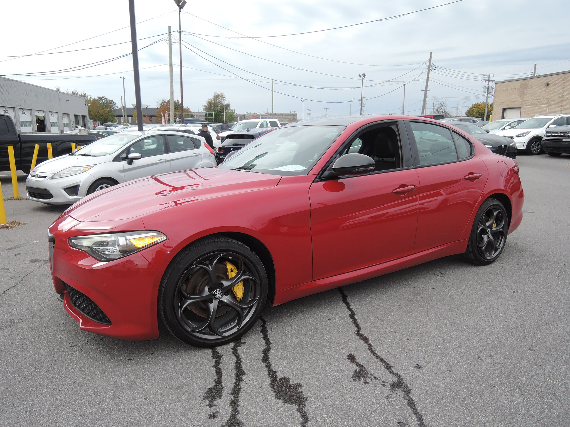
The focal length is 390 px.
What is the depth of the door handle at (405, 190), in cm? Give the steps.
Edges: (392, 192), (416, 187)
Real size ≈ 18.1 cm
Size in pixels = √((416 − 392)² + (192 − 187)²) = 25 px
Distance from the camera = focal length × real size ÷ size in pixels = 390 × 18.1 ÷ 25 = 282.4 cm
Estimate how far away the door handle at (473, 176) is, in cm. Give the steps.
Edges: (464, 179), (481, 175)
Real size ≈ 15.7 cm
Size in pixels = √((481 − 464)² + (179 − 175)²) = 17 px
Distance from the camera = focal length × real size ÷ size in pixels = 390 × 15.7 ÷ 17 = 360.2 cm
